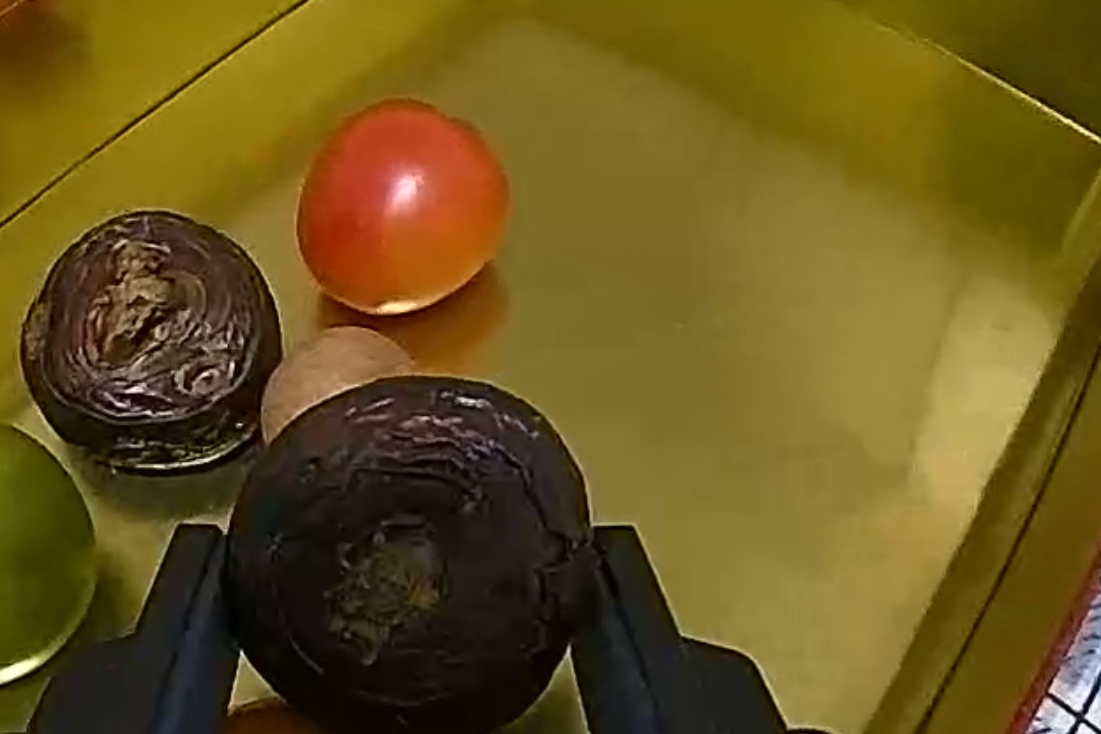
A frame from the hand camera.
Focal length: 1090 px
**Question:** If I tell someone to run a cable straight from the camera to one object, which needs more cable, the dark brown round fruit at (411, 531) or the red tomato at (403, 198)? Format: JSON
**Answer:** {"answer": "the red tomato"}

**Question:** In a depth map coloured red for near and blue for far, would the dark brown round fruit at (411, 531) be redder than the red tomato at (403, 198)? Format: JSON
**Answer:** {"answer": "yes"}

